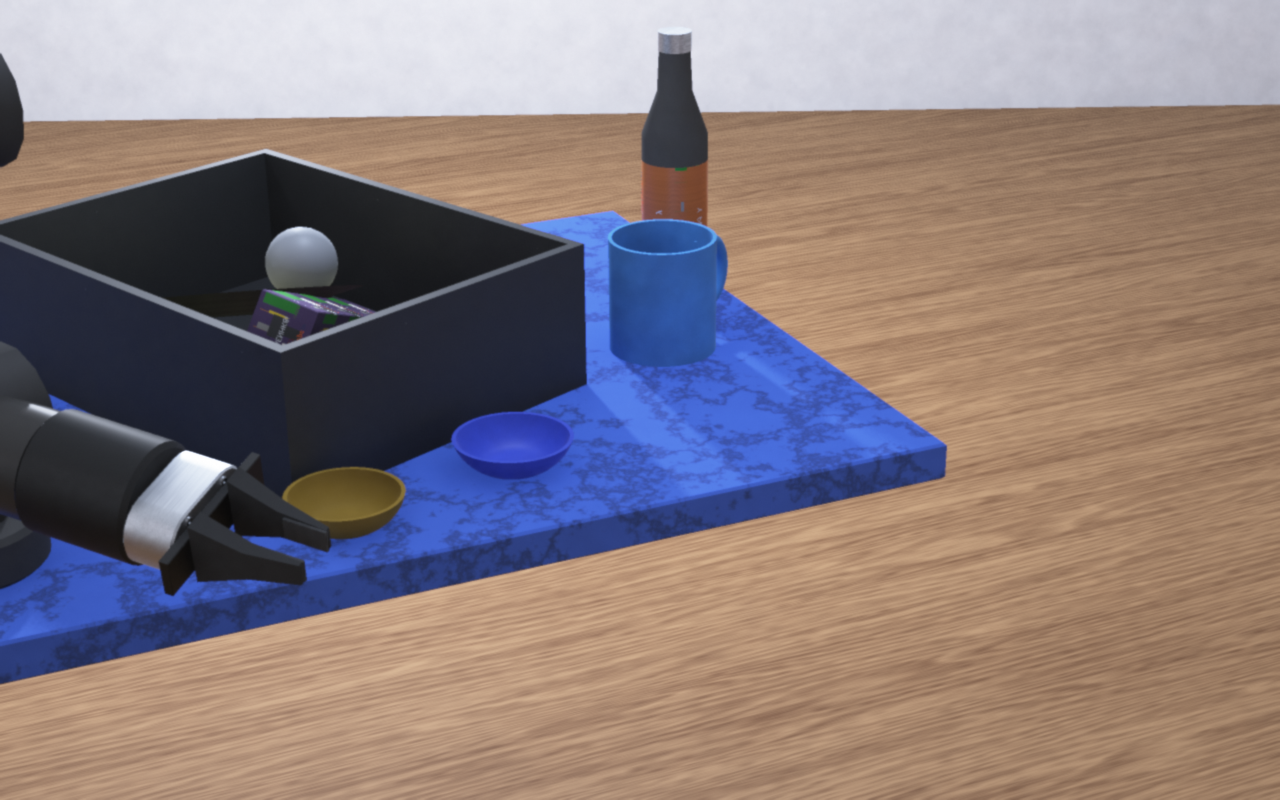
### Of the bowl @ column 348, row 499 and the bottle @ column 674, row 138, which is a longer way from the camera?
bottle

### i need the depth for the spot at pixel column 382, row 402
In meters, please. Just the number.
1.44

### Can you see whether the spot at pixel column 139, row 561 or the spot at pixel column 314, row 445 is farther from the camera?
spot at pixel column 314, row 445

